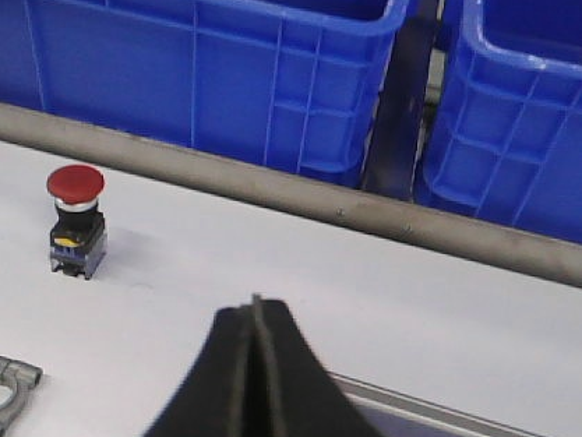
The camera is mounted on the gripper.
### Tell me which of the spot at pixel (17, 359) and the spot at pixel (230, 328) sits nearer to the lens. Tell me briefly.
Pretty sure it's the spot at pixel (230, 328).

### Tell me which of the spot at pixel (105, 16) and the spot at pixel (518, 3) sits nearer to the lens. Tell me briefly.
Pretty sure it's the spot at pixel (105, 16).

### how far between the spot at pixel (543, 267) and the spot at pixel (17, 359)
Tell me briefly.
They're about 0.385m apart.

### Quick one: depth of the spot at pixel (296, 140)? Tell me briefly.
It's roughly 0.531m from the lens.

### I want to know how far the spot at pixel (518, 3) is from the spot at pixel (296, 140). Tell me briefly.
Around 0.309m, point to point.

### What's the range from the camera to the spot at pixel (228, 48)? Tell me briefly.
It's roughly 0.481m from the lens.

